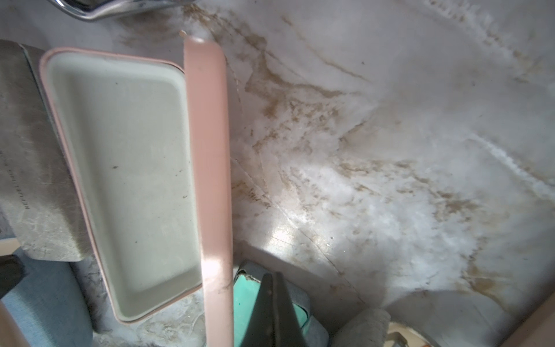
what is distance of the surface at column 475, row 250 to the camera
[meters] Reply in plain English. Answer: Around 0.128 meters.
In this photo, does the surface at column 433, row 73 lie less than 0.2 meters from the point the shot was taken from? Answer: Yes.
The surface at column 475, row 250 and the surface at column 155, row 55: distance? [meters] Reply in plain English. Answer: approx 0.247 meters
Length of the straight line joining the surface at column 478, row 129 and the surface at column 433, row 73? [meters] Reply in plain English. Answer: I get 0.039 meters.
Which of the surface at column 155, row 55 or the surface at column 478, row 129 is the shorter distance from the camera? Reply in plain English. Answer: The nearer one is the surface at column 478, row 129.
